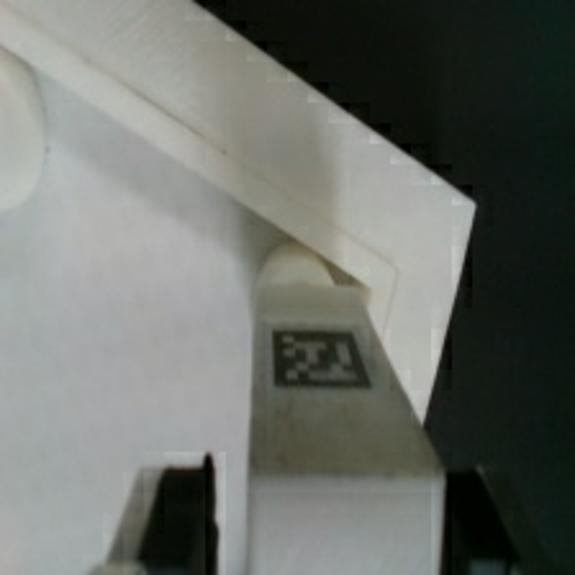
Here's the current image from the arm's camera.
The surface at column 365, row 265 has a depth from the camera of 13.5 cm.
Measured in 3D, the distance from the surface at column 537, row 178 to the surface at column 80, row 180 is 17.8 cm.
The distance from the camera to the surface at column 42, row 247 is 15.3 cm.
